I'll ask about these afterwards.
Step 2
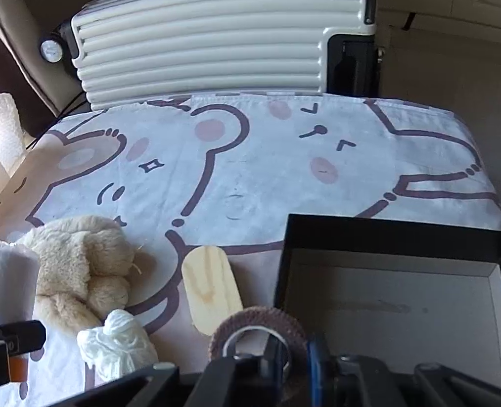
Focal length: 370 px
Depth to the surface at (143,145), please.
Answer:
About 51.2 centimetres
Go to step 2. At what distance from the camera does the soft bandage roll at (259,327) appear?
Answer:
About 13.0 centimetres
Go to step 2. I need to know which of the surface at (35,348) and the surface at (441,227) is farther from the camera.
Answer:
The surface at (441,227)
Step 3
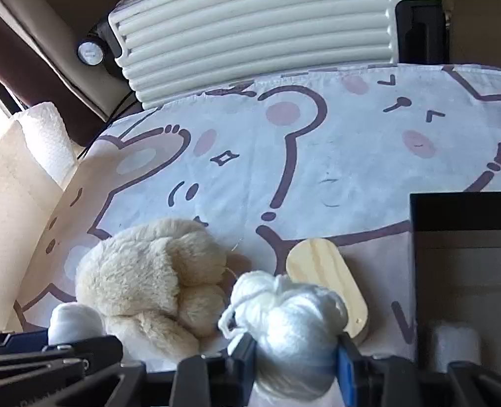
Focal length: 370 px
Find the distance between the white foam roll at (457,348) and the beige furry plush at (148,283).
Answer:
About 22.3 centimetres
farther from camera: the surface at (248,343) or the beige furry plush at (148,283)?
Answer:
The beige furry plush at (148,283)
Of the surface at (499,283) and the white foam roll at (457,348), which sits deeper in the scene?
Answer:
The surface at (499,283)
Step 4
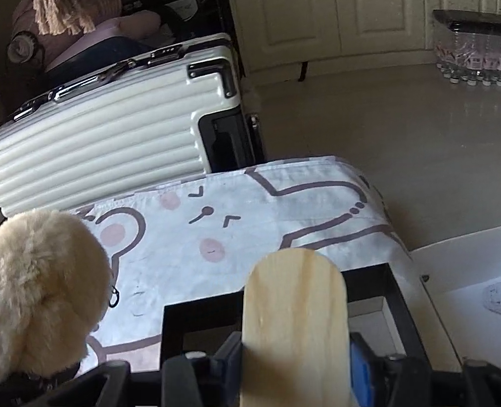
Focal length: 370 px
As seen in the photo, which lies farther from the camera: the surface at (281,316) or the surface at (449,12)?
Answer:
The surface at (449,12)
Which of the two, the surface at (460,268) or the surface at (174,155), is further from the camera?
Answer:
The surface at (174,155)
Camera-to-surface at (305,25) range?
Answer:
About 121.8 centimetres
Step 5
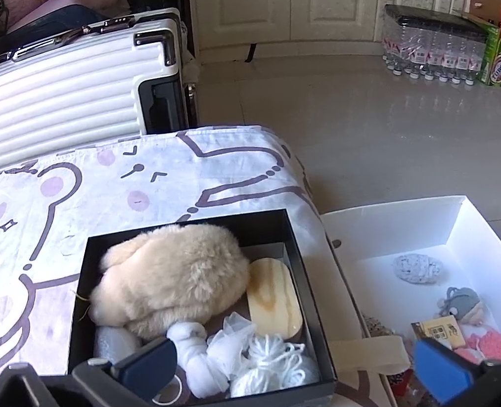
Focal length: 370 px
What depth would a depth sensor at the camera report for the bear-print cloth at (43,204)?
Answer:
About 50.2 centimetres
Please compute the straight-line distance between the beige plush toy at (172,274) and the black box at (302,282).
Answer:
About 10.8 centimetres
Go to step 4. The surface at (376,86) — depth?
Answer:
About 118.1 centimetres
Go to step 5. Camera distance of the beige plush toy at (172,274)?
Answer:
About 29.6 centimetres
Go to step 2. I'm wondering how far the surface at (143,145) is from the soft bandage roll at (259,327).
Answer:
About 43.3 centimetres
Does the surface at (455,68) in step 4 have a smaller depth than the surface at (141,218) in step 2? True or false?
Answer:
False
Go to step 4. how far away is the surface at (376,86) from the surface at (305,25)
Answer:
About 34.0 centimetres
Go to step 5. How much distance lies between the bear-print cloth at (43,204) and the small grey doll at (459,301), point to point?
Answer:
About 64.5 centimetres
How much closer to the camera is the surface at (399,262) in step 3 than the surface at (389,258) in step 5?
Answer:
30.0 centimetres
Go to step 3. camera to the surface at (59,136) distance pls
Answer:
About 53.6 centimetres
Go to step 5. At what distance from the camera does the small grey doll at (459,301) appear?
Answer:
About 47.3 centimetres
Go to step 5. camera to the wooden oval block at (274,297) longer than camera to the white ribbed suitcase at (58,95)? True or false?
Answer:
False
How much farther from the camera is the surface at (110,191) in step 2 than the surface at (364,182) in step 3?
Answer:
10.9 centimetres
